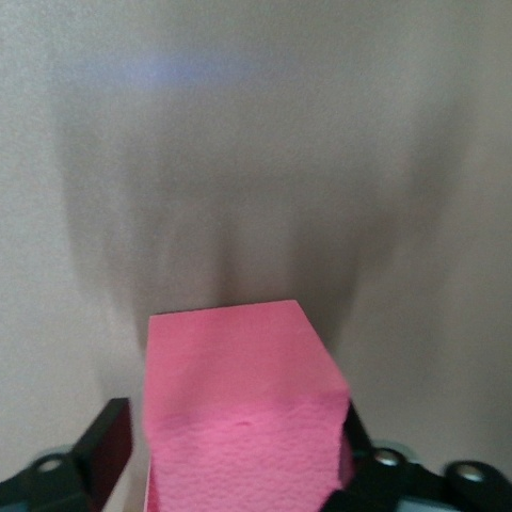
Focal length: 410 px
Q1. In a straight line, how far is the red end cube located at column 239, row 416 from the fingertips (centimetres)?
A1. 5.0

